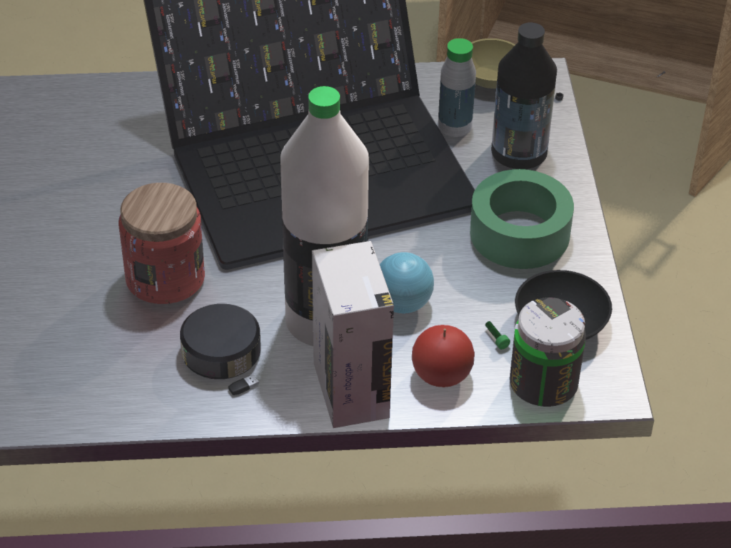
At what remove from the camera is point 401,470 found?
106.76 inches

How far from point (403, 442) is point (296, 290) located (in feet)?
0.64

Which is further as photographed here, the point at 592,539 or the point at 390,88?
the point at 390,88

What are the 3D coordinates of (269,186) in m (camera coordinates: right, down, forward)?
(-0.112, -0.102, 1.983)

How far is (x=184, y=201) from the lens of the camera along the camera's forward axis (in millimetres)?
1819

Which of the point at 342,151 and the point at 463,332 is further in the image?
the point at 463,332

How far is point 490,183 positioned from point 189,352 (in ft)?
1.35

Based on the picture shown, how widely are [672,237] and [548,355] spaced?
1.45 m

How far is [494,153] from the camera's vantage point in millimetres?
2040

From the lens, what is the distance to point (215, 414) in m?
1.75

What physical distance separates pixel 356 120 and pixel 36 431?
583 mm

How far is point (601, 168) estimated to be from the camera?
3.23m

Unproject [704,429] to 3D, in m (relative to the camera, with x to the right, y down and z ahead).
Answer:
(0.557, 0.255, 2.780)

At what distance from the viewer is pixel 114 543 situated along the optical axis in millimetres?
1440

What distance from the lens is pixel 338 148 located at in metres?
1.65

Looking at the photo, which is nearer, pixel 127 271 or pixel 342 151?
pixel 342 151

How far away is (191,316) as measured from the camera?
1.80m
